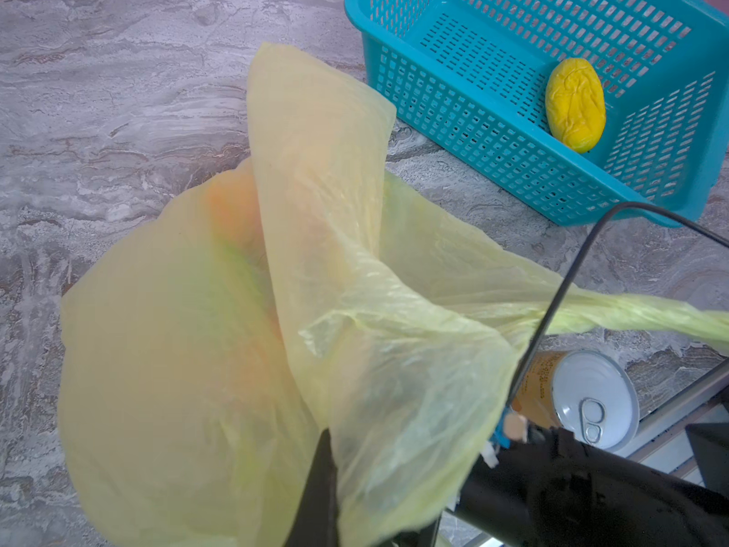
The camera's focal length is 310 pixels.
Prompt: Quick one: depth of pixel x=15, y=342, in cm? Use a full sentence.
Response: From the viewpoint of this photo, pixel x=15, y=342 is 25.1 centimetres away.

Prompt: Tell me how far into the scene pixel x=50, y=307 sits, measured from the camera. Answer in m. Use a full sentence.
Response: Measured from the camera, pixel x=50, y=307 is 0.262 metres away.

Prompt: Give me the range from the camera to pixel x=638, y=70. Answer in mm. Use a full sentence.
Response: From where the picture was taken, pixel x=638, y=70 is about 393 millimetres away.

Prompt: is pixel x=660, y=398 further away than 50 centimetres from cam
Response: No

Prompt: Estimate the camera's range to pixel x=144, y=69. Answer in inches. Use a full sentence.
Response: Pixel x=144, y=69 has a depth from the camera of 13.2 inches.

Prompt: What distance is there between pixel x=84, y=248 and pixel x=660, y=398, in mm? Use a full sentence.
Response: Measured point to point, pixel x=84, y=248 and pixel x=660, y=398 are 605 millimetres apart.

